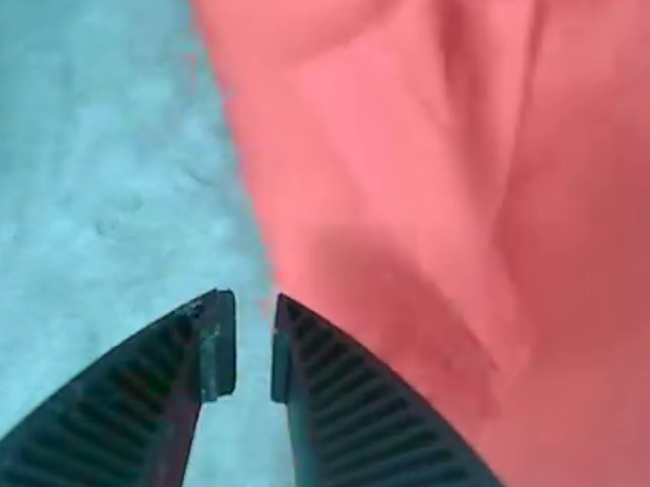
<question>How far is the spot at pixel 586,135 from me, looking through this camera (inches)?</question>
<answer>about 7.0 in</answer>
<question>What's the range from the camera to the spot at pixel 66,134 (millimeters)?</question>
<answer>about 172 mm</answer>
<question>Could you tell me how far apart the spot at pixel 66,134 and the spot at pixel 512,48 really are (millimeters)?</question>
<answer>about 112 mm</answer>
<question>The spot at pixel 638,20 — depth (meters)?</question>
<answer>about 0.164 m</answer>
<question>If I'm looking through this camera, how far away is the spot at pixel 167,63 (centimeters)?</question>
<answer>about 16.4 cm</answer>
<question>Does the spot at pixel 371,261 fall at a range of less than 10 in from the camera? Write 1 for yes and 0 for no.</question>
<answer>1</answer>
